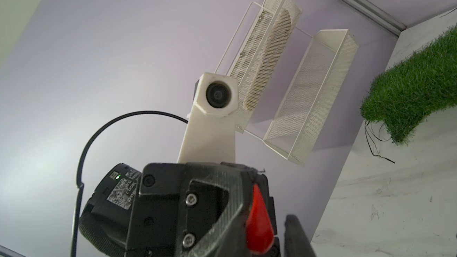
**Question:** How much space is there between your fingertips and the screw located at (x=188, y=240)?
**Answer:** about 67mm

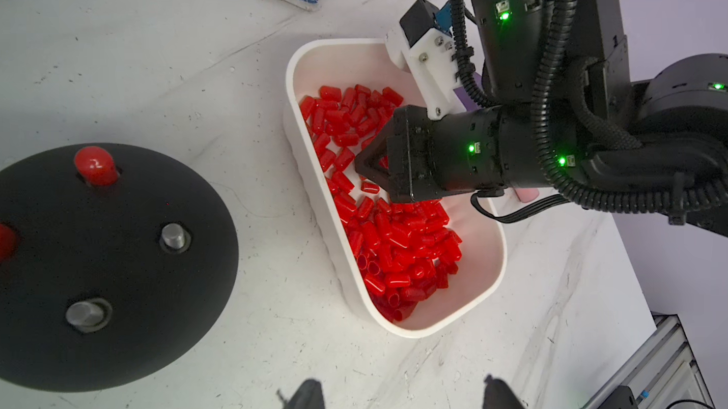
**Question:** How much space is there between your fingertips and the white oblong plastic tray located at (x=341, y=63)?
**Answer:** about 296mm

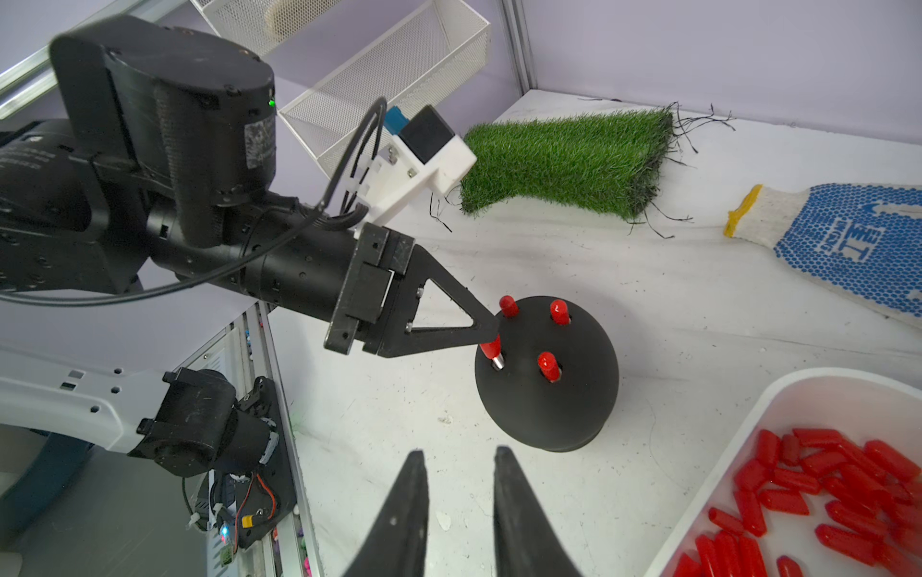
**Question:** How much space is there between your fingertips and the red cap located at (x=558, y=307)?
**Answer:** about 162mm

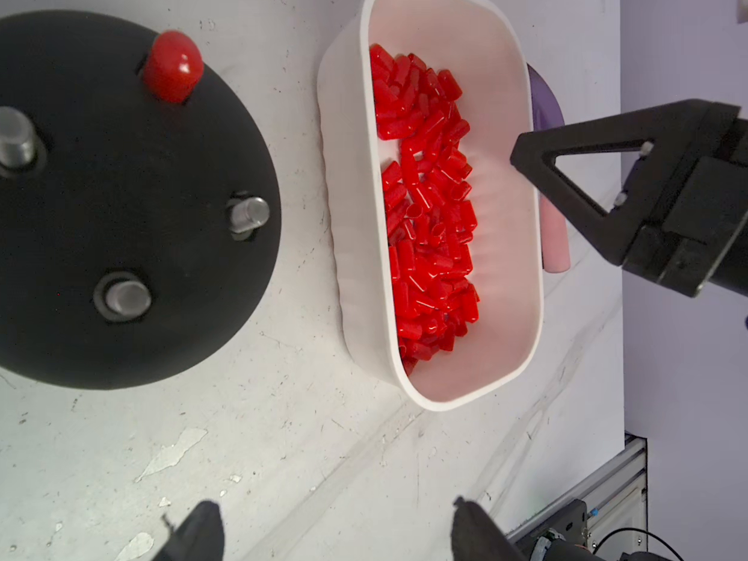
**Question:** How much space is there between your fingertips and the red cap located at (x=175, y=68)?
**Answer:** about 111mm

